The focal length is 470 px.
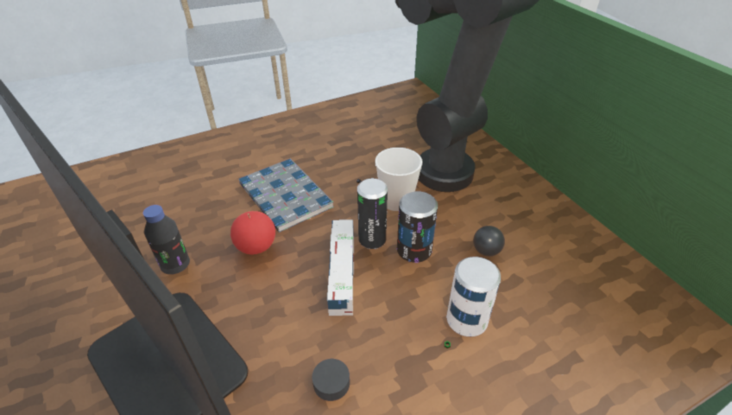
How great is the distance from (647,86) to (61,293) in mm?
1044

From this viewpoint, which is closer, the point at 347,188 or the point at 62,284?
the point at 62,284

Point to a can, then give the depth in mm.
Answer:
(472, 296), 670 mm

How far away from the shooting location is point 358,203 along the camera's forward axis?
0.82m

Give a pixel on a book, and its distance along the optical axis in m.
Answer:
(286,194), 0.982 m

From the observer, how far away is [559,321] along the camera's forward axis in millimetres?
762

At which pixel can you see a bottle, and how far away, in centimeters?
(165, 240), 78.8 centimeters

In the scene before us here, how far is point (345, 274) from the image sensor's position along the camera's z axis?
783 mm

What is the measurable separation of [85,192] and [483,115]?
749mm

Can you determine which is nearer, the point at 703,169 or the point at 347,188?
the point at 703,169

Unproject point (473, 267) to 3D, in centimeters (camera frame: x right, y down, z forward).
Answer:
(15.9, 8.9, 68.9)

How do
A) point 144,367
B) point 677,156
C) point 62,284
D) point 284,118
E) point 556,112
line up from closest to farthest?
1. point 144,367
2. point 677,156
3. point 62,284
4. point 556,112
5. point 284,118

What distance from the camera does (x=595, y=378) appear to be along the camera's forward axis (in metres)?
0.69

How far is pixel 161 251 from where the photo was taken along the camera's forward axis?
800 mm

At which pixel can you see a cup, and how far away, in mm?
(398, 165), 968 mm

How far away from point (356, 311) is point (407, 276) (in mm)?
117

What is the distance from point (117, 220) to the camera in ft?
1.77

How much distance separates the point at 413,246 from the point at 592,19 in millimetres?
499

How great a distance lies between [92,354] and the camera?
713 millimetres

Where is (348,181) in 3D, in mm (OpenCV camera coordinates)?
(-39, -56, 1033)

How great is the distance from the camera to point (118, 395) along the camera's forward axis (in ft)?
2.18
